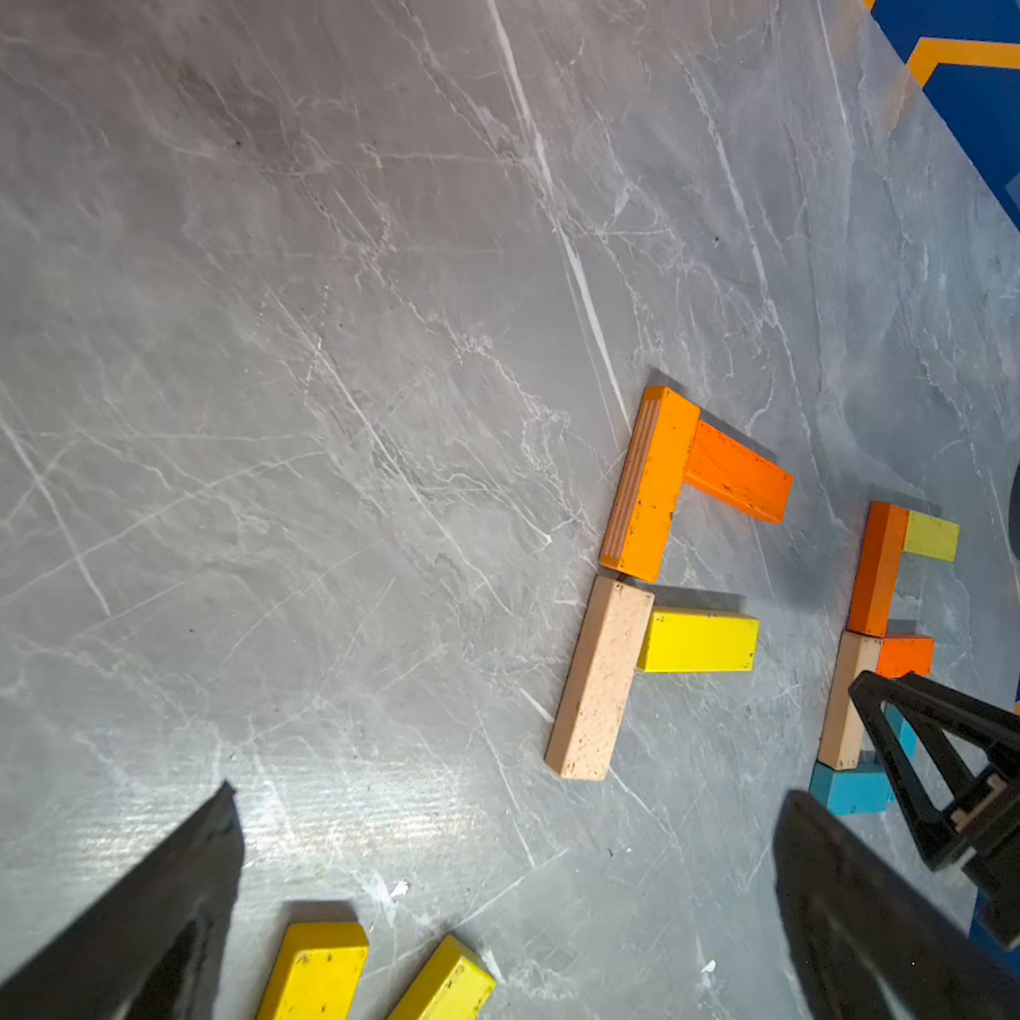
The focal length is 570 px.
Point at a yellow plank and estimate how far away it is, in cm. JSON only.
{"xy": [693, 639], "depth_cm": 30.3}
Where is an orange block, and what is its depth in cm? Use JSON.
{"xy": [664, 430], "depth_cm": 27.9}
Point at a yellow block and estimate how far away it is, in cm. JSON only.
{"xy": [455, 986], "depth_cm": 24.2}
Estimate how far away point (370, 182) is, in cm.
20.7
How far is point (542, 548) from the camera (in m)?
0.262
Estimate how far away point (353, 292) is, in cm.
20.7
